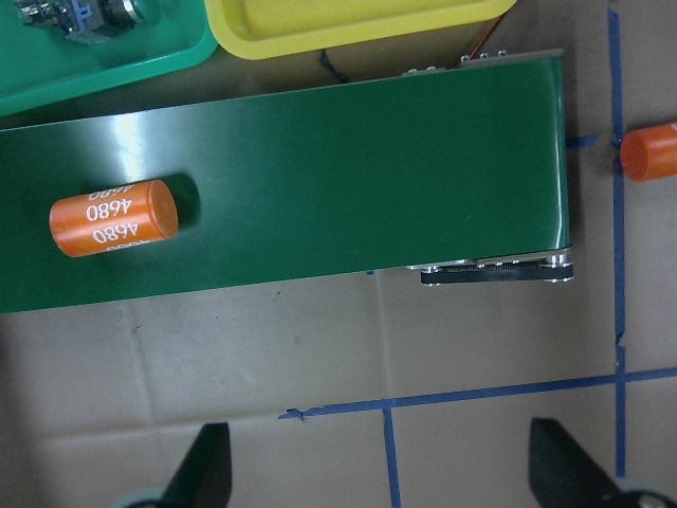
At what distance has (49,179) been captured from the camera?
0.391 m

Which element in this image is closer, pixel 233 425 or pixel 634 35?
pixel 634 35

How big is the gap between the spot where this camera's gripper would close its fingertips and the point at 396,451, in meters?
0.388

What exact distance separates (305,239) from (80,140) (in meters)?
0.193

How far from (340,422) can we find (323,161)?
27.9 centimetres

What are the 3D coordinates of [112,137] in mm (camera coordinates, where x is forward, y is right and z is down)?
(384, -183, -89)

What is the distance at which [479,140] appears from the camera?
37.9 centimetres

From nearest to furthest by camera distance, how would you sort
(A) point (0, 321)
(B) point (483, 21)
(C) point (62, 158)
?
1. (C) point (62, 158)
2. (B) point (483, 21)
3. (A) point (0, 321)

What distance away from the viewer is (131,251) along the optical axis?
402 millimetres

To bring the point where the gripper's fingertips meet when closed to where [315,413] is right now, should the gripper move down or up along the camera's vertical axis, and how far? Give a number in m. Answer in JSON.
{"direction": "down", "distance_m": 0.108}

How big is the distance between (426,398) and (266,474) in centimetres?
19.1

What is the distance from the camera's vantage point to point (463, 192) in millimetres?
387

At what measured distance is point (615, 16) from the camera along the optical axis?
430 millimetres

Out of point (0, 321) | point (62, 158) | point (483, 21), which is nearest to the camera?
point (62, 158)

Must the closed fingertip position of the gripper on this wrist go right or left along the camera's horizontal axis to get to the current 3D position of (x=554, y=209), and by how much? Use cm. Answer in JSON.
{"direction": "right", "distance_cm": 15.6}

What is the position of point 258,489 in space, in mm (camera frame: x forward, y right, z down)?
(526, -93, 257)

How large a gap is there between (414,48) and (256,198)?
0.645 ft

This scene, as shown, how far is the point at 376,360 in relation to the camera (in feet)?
1.623

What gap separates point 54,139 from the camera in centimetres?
38.4

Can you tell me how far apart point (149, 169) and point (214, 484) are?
1.030ft

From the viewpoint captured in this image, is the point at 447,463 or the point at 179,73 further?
the point at 447,463

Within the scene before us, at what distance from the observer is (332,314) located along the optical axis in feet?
1.592

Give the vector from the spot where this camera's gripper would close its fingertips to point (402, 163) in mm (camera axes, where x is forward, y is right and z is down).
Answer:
(224, 34, -129)

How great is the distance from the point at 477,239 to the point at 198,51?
280 millimetres

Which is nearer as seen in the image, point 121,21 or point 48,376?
point 121,21

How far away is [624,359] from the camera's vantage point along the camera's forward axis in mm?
493

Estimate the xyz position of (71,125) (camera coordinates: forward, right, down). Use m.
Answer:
(0.382, -0.214, -0.098)
